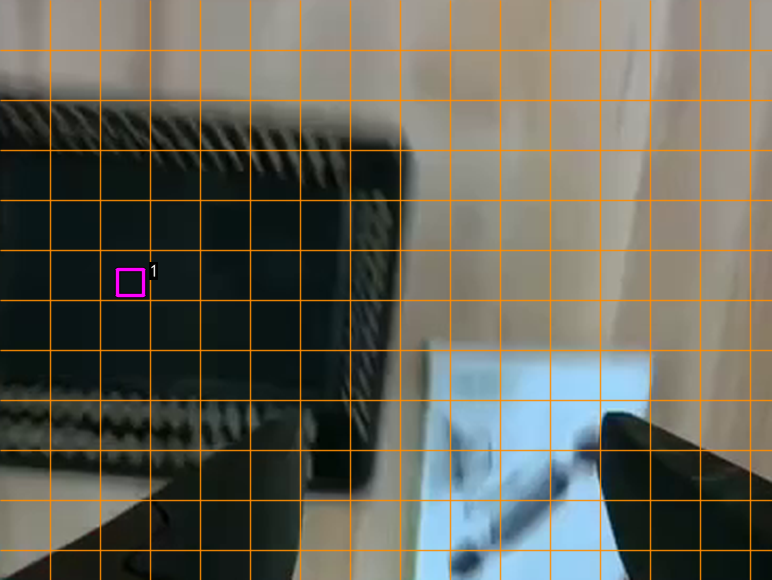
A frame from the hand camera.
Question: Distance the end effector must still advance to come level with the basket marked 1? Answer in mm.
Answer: 134 mm

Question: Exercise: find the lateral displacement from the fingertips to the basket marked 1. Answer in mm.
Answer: Left: 103 mm

